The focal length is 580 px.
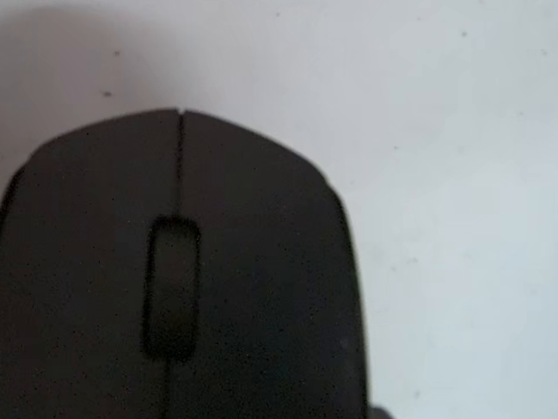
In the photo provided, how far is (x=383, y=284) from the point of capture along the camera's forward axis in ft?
0.500

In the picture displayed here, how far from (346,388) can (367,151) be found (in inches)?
2.91

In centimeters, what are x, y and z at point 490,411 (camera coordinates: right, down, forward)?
(5.0, 4.6, 17.0)

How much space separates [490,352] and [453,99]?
2.39 inches

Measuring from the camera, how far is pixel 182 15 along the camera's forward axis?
0.123 m

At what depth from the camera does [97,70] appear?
4.48 inches

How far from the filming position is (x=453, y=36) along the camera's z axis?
0.159 m

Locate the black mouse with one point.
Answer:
(163, 251)

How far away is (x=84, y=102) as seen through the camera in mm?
113

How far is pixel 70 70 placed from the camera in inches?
4.37

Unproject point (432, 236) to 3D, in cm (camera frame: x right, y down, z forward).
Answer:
(3.6, 0.5, 15.9)

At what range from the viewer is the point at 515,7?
16.9cm

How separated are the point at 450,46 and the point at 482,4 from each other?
0.015 meters

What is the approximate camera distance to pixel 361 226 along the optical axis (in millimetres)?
148
